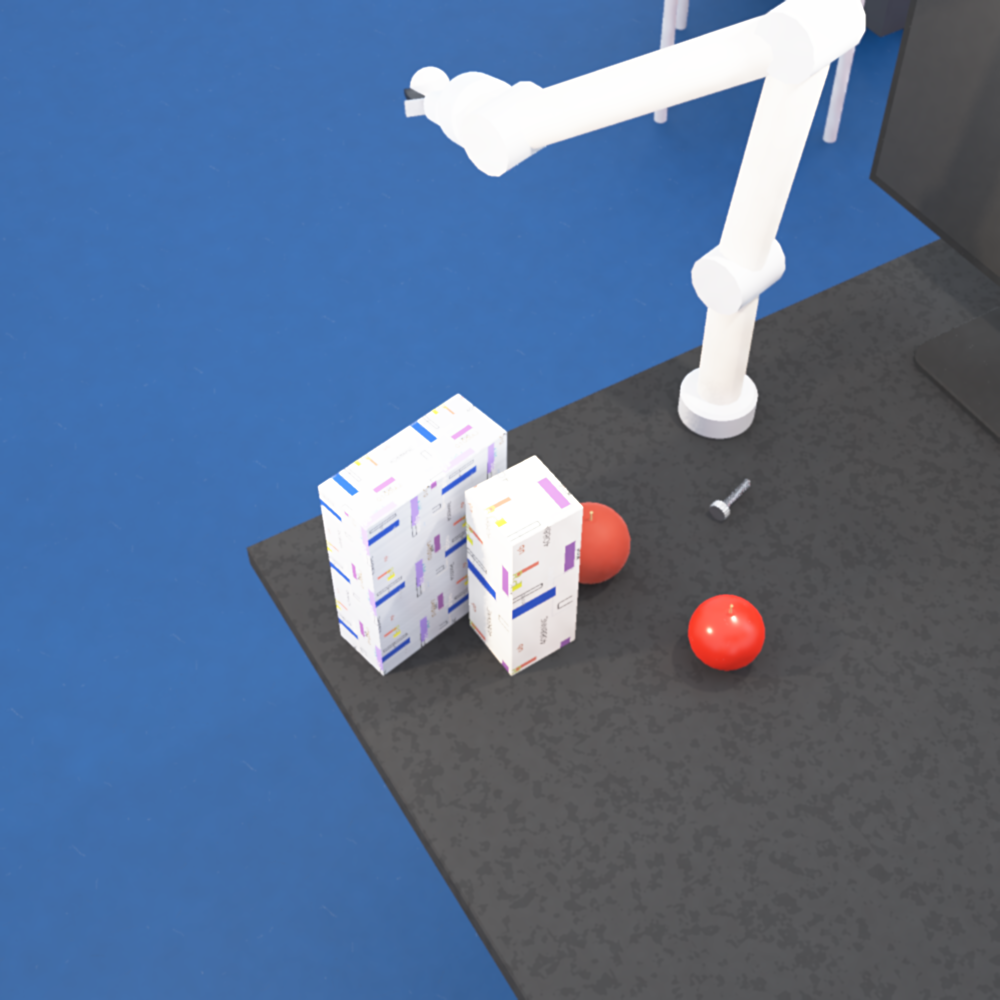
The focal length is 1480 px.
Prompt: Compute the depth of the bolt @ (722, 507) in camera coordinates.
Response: Maybe 4.7 ft.

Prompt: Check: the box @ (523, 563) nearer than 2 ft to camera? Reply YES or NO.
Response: NO

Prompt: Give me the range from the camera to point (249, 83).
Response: It's about 11.3 ft away.

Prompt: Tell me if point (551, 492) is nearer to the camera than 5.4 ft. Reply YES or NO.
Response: YES

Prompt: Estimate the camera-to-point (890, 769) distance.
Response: I'd say 4.2 ft.

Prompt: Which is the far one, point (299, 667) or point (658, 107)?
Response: Point (299, 667) is deeper.

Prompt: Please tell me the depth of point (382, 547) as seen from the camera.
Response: 4.0 ft from the camera.

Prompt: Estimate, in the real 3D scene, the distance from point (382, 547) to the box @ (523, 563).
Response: About 0.4 ft.

